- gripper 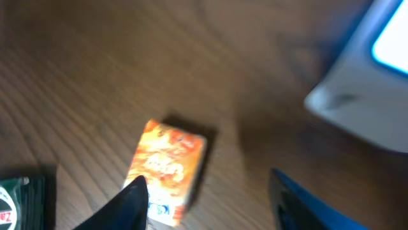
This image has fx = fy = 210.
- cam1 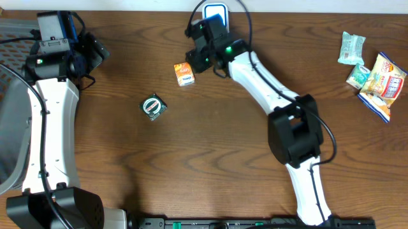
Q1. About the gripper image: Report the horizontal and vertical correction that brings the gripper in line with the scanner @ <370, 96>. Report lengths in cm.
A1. 11.3 centimeters right, 2.5 centimeters up.

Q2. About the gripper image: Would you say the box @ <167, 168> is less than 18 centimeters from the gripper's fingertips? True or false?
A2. True.

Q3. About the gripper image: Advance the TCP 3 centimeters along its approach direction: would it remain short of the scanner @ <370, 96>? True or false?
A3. True.

